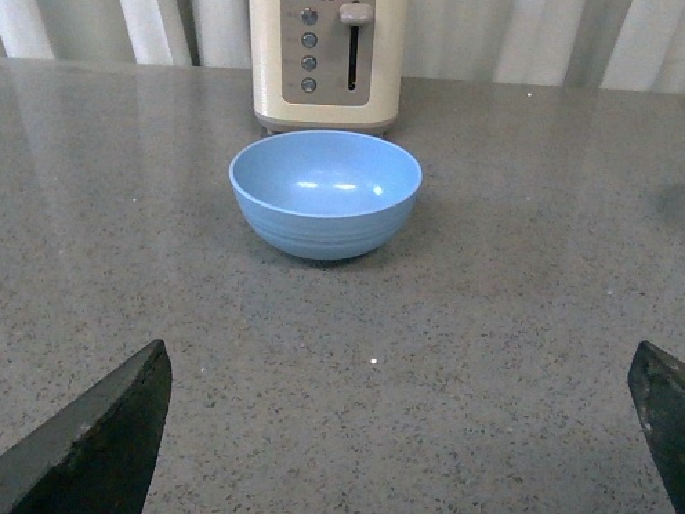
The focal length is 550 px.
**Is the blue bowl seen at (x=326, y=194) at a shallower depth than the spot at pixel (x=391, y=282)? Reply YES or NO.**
NO

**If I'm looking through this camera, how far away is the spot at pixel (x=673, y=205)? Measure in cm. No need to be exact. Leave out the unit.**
48

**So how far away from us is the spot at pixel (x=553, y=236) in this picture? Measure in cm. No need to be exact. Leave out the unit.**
43

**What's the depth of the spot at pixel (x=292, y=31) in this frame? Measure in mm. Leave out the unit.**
505

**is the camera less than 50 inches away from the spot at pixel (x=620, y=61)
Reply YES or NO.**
YES

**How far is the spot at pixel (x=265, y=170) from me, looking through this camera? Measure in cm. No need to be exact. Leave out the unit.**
43

